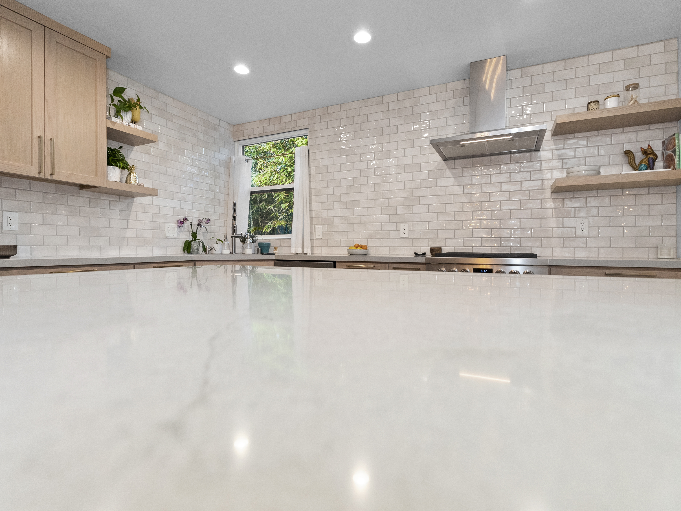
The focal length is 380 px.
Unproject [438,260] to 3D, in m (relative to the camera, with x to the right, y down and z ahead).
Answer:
(0.76, 0.04, 2.88)

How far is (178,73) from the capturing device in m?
3.47

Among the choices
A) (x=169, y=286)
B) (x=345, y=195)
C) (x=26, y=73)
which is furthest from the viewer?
(x=345, y=195)

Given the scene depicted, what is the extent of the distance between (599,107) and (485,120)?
835 millimetres

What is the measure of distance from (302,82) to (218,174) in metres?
1.59

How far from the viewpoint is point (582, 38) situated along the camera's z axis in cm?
284

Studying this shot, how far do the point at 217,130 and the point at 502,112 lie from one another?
319 cm

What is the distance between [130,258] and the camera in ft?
9.12

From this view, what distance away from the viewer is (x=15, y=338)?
0.78 feet

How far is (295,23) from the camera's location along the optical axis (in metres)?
2.76

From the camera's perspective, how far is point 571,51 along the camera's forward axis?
3015 millimetres

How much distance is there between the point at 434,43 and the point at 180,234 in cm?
302

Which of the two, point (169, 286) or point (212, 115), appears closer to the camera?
point (169, 286)

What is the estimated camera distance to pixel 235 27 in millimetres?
2808

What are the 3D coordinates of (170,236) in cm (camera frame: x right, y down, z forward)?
(-174, -19, 388)

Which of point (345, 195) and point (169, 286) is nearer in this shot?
point (169, 286)

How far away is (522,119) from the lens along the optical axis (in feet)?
10.8

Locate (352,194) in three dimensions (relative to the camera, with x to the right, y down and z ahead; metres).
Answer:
(0.13, -0.65, 4.02)

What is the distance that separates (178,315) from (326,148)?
404 cm

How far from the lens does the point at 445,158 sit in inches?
139

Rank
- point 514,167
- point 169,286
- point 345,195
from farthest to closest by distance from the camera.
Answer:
point 345,195 > point 514,167 > point 169,286

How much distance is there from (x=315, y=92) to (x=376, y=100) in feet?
2.10

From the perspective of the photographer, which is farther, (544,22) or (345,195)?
(345,195)
